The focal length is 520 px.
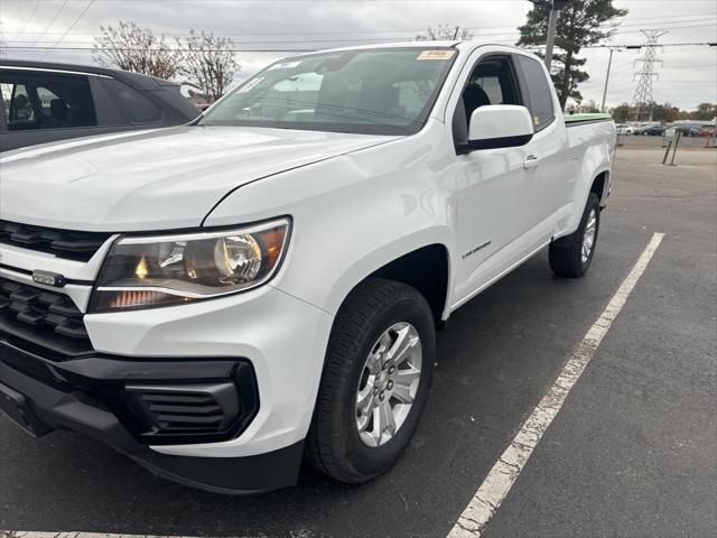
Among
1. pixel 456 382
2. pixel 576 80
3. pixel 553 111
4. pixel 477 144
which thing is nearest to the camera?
pixel 477 144

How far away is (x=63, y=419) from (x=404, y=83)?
84.7 inches

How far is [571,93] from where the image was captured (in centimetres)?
4194

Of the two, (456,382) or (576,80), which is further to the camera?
(576,80)

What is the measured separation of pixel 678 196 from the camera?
10625 millimetres

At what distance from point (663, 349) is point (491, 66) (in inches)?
87.4

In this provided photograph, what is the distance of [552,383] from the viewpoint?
309 cm

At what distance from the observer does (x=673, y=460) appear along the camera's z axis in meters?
2.43

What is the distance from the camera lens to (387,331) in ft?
6.84

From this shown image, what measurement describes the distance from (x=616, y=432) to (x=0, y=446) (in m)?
3.01

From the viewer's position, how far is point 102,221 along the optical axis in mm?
1525

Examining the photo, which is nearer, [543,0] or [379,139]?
[379,139]

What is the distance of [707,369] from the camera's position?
3.31m

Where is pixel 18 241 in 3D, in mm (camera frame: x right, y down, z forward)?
(-1124, -91, 1729)

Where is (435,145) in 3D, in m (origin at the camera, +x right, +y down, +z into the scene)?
(0.35, -0.56, 2.36)

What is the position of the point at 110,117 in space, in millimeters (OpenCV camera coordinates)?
(-2227, -1363, 4695)

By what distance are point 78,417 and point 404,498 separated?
1298mm

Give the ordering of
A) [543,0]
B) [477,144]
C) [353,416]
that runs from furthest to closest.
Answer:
[543,0], [477,144], [353,416]

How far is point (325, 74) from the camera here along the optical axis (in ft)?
10.1

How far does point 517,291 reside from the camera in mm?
4680

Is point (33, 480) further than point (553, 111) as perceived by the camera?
No

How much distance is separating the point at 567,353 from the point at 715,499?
1.37 m

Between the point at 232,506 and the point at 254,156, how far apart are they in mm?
1410
